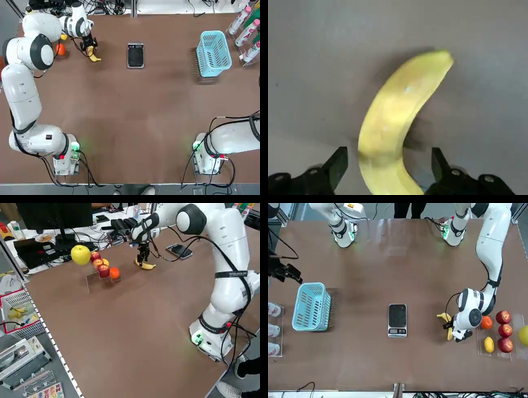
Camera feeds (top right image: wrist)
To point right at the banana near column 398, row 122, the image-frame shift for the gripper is up.
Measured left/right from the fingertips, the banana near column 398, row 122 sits 0.9 cm right.
